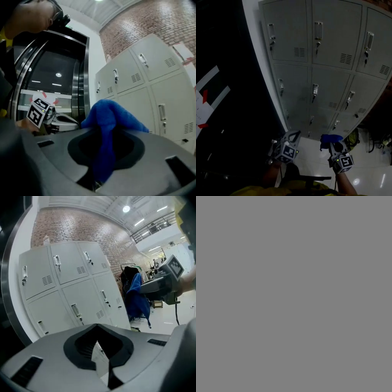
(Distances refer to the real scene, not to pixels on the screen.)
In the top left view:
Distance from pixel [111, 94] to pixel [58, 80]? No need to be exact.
About 78 centimeters apart.
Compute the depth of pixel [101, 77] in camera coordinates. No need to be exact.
It's roughly 75 centimeters from the lens.
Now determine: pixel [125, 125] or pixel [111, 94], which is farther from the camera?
It's pixel [111, 94].
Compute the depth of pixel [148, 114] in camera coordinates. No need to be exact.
Approximately 29 centimeters.
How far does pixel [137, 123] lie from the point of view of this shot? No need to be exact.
I'd say 8 centimeters.
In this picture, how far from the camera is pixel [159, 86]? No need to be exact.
24 centimeters.
